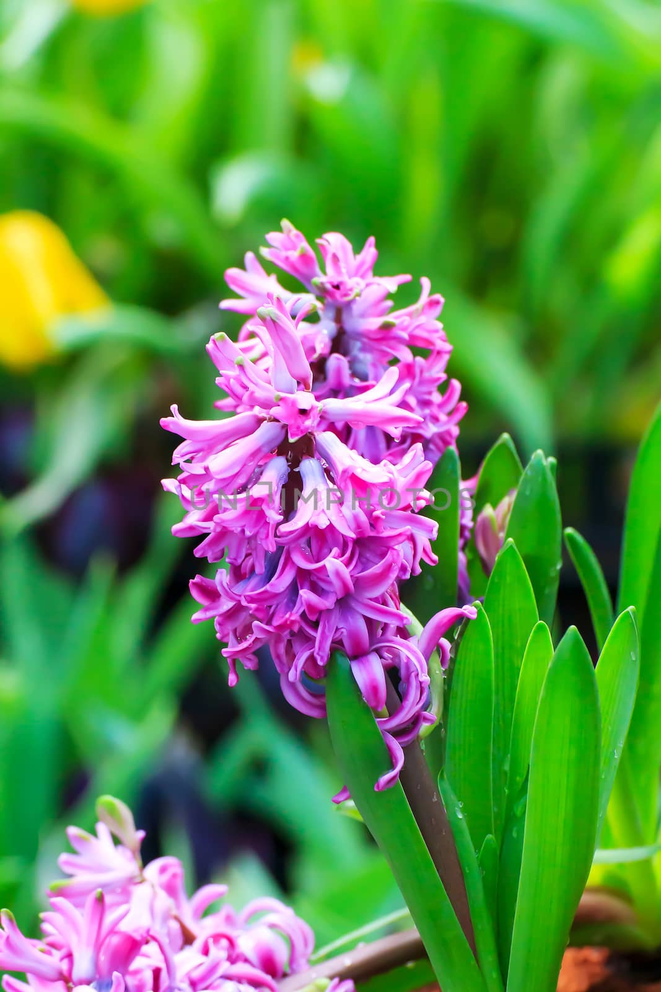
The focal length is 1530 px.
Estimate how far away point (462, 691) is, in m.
0.448
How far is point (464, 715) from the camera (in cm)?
45.1
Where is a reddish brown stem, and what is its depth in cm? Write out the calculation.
Position in the image: (434, 826)
Edges: (388, 682), (476, 952)
Span in the image = sqrt((476 - 388)^2 + (952 - 682)^2) = 284 px
Actual span ≈ 8.1 cm
Distance = focal length * actual span / span in the image = 1530 * 8.1 / 284 = 43.6 cm
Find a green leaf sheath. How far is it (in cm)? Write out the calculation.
Position in the image: (505, 657)
Edges: (497, 838), (512, 544)
Span in the image = sqrt((512 - 497)^2 + (838 - 544)^2) = 294 px
Actual span ≈ 9.0 cm
Distance = focal length * actual span / span in the image = 1530 * 9.0 / 294 = 46.8 cm
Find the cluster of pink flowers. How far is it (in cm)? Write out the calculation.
Position in the image: (320, 478)
Edges: (320, 240), (380, 783)
Span in the image = sqrt((380 - 320)^2 + (783 - 240)^2) = 546 px
Actual span ≈ 14.3 cm
Distance = focal length * actual span / span in the image = 1530 * 14.3 / 546 = 40.1 cm
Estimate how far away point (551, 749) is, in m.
0.416
